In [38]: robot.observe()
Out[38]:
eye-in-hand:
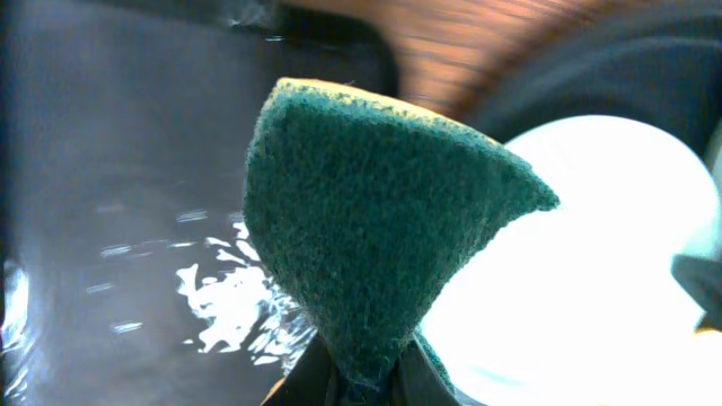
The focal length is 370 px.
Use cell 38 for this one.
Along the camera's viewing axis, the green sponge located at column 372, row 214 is 6.5 centimetres out.
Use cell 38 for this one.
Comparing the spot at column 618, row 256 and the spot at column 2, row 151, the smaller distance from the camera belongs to the spot at column 2, row 151.
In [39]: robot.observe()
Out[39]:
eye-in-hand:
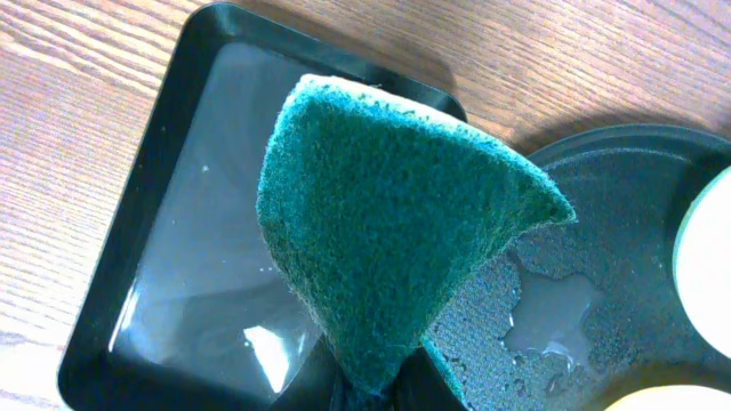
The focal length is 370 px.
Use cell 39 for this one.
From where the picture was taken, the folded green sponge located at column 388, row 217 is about 6.4 centimetres away.
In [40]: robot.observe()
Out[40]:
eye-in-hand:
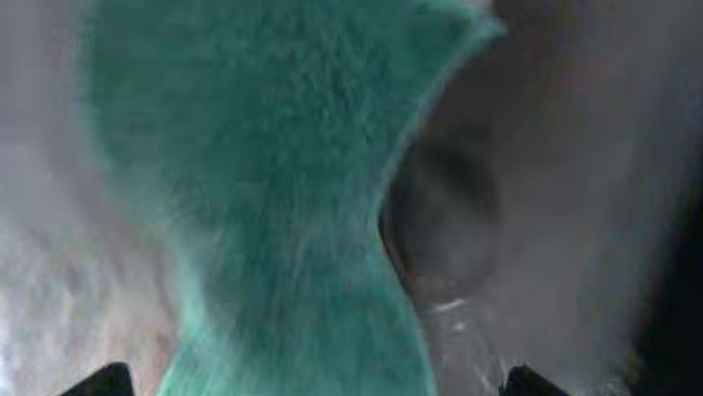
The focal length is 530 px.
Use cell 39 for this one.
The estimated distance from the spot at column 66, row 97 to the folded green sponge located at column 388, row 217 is 29.4 centimetres.
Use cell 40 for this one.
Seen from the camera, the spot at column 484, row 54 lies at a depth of 11.4 centimetres.
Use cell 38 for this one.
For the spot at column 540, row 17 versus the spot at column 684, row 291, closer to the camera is the spot at column 540, row 17.
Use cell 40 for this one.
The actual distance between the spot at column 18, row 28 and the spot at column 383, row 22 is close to 7.9 centimetres.
